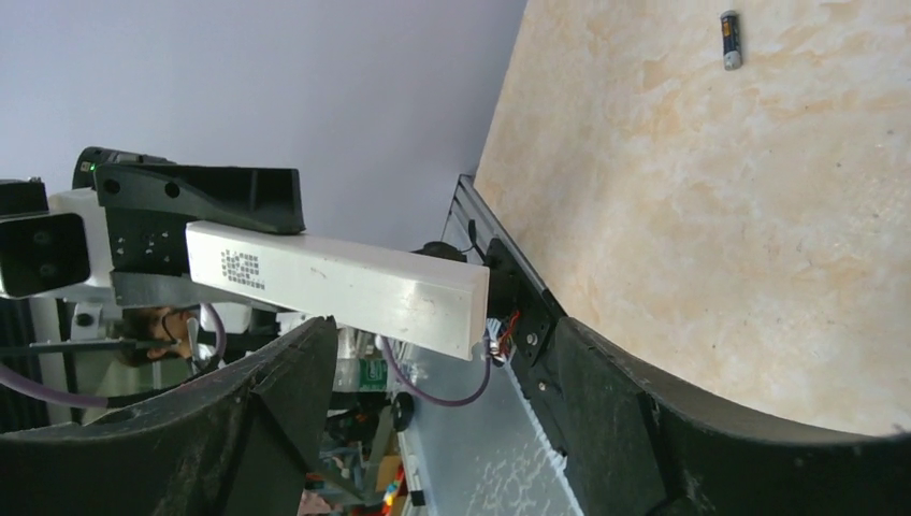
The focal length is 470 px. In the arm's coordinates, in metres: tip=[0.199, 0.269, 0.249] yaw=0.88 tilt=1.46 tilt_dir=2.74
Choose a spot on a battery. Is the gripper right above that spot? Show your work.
Battery: pixel (735, 27)
Going straight down, the gripper lands at: (885, 369)
Offset right in the image ≈ -0.010 m
Offset up in the image ≈ 0.240 m
Image right, in the arm's axes = (cos(yaw), sin(yaw)) = (cos(0.88), sin(0.88)) = (0.637, 0.771)
Image up, in the arm's axes = (-sin(yaw), cos(yaw)) = (-0.771, 0.637)
Move = offset right × image right + offset up × image up = -0.010 × (0.637, 0.771) + 0.240 × (-0.771, 0.637) = (-0.191, 0.145) m
Target = tip + move = (0.199, 0.269) + (-0.191, 0.145) = (0.008, 0.414) m
Length of the move = √((-0.191)² + 0.145²) = 0.240 m
Lined up (within 0.02 m)? 0.240 ≥ 0.02, so no
